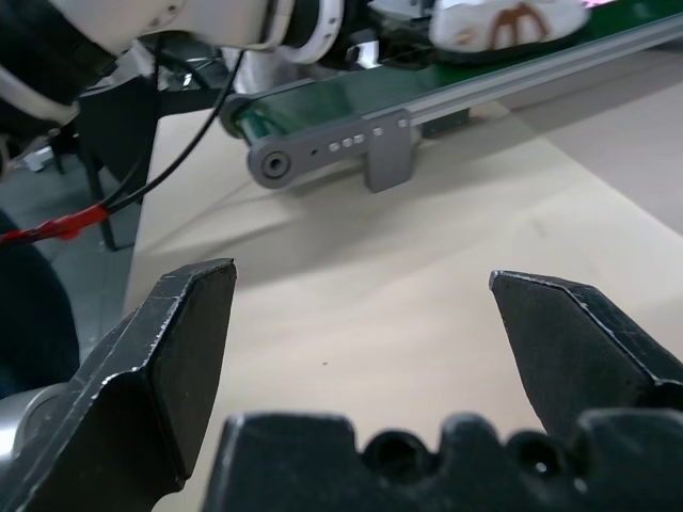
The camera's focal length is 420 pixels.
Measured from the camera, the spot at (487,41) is 360 millimeters away.
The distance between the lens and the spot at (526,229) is 301 millimeters.
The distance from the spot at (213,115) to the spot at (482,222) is 234 millimeters.
